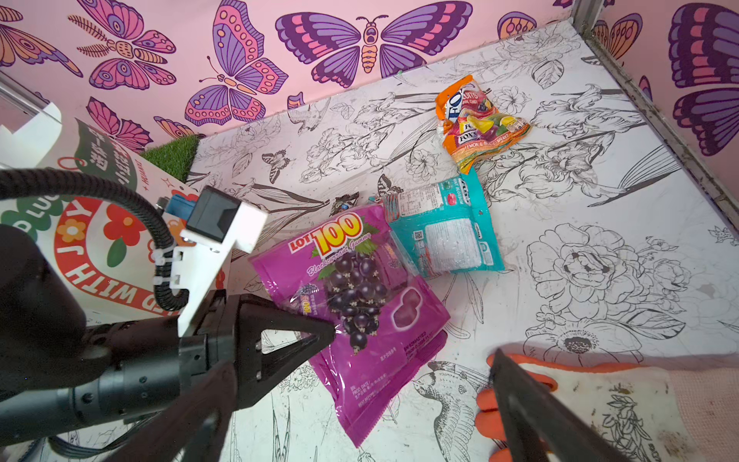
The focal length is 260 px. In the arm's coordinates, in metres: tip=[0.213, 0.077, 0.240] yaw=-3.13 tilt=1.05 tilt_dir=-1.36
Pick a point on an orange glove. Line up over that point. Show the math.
Orange glove: at (663, 414)
Spot straight below the gripper: (435, 390)
Offset right in the picture ~ 0.181 m
Offset up in the picture ~ -0.016 m
Picture right, in the arm's axes = (cos(yaw), sin(yaw)) = (cos(-3.13), sin(-3.13)) = (-1.000, -0.012)
Picture up, in the arm's axes = (-sin(yaw), cos(yaw)) = (0.012, -1.000)
Move = offset right * picture right + offset up * picture up = 0.181 * (-1.000, -0.012) + (-0.016) * (0.012, -1.000) = (-0.181, 0.014) m
Goal = tip + move = (0.213, 0.077) + (-0.181, 0.014) = (0.032, 0.091) m
Length of the move = sqrt((-0.181)**2 + 0.014**2) = 0.182 m
Already lined up (within 0.02 m)? 0.182 >= 0.02, so no
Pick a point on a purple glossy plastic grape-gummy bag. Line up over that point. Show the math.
Purple glossy plastic grape-gummy bag: at (335, 275)
Spot straight below the gripper: (435, 390)
Offset right in the picture ~ -0.058 m
Offset up in the picture ~ 0.077 m
Picture right, in the arm's axes = (cos(yaw), sin(yaw)) = (cos(-3.13), sin(-3.13)) = (-1.000, -0.012)
Picture up, in the arm's axes = (-sin(yaw), cos(yaw)) = (0.012, -1.000)
Move = offset right * picture right + offset up * picture up = -0.058 * (-1.000, -0.012) + 0.077 * (0.012, -1.000) = (0.059, -0.076) m
Goal = tip + move = (0.213, 0.077) + (0.059, -0.076) = (0.272, 0.001) m
Length of the move = sqrt(0.059**2 + (-0.076)**2) = 0.096 m
Already lined up (within 0.02 m)? 0.096 >= 0.02, so no
